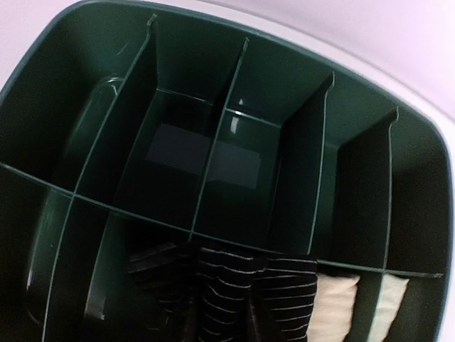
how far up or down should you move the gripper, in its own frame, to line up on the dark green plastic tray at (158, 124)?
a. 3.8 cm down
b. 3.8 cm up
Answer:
b. 3.8 cm up
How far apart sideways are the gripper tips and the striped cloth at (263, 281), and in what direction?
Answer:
1.7 cm right.
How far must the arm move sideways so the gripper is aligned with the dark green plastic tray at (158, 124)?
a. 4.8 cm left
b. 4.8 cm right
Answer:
a. 4.8 cm left
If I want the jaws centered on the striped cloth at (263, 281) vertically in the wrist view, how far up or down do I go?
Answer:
0.8 cm up.
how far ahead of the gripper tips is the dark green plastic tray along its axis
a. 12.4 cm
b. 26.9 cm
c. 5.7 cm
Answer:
a. 12.4 cm
